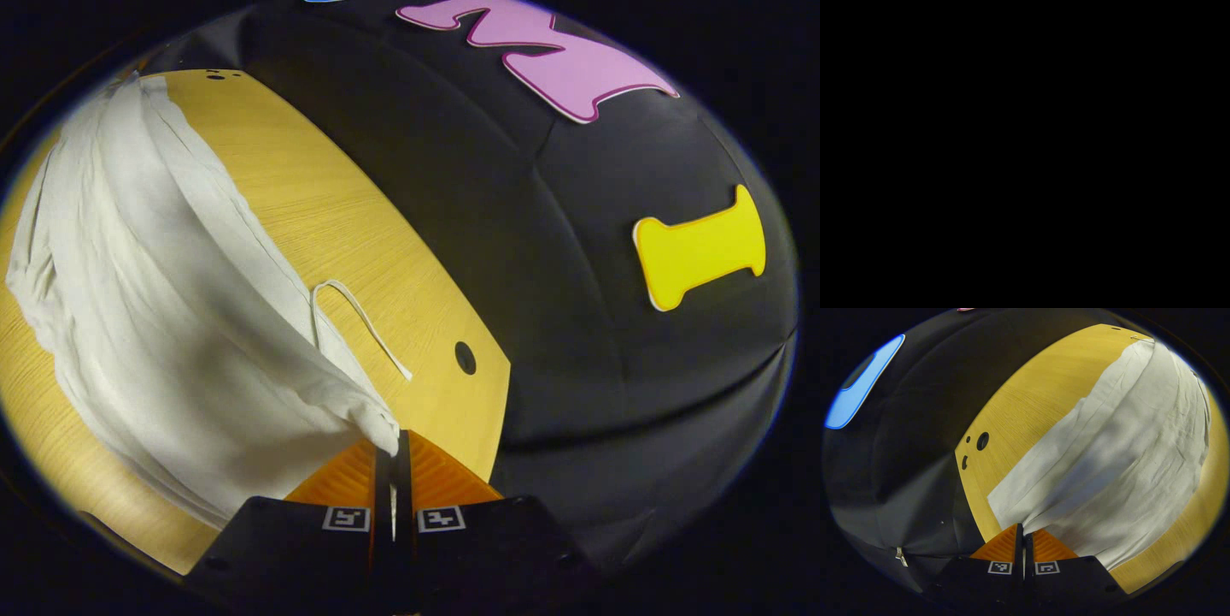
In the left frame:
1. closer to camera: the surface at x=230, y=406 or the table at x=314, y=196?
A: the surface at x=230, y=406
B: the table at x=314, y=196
A: the surface at x=230, y=406
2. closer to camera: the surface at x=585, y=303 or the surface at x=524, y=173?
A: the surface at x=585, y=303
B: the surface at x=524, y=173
B: the surface at x=524, y=173
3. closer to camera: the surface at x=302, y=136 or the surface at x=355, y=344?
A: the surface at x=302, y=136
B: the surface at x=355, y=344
B: the surface at x=355, y=344
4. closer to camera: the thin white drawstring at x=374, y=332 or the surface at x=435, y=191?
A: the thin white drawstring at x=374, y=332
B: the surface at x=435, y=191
A: the thin white drawstring at x=374, y=332
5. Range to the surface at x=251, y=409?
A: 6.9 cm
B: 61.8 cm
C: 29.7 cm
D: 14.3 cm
D: 14.3 cm
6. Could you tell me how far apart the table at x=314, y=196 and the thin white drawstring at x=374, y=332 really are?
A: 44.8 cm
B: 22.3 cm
B: 22.3 cm
